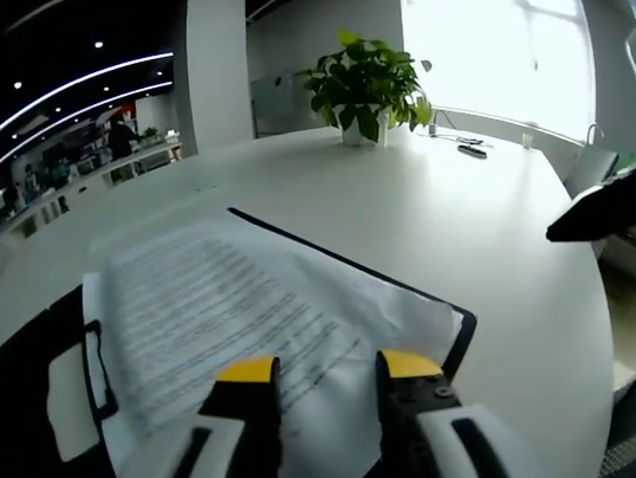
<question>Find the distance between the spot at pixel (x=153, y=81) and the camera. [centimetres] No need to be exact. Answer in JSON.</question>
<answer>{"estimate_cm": 438}</answer>
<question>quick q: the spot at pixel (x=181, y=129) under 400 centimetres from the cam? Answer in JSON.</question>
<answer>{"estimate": true}</answer>
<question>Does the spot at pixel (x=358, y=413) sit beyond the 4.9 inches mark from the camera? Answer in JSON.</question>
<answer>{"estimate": false}</answer>
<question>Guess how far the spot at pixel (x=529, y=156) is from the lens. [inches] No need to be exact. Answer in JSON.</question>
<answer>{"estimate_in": 30}</answer>
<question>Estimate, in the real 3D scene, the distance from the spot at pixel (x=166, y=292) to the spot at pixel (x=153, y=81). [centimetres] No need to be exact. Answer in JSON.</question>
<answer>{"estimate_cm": 720}</answer>
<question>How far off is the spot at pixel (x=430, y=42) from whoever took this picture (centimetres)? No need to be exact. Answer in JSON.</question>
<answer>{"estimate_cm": 155}</answer>
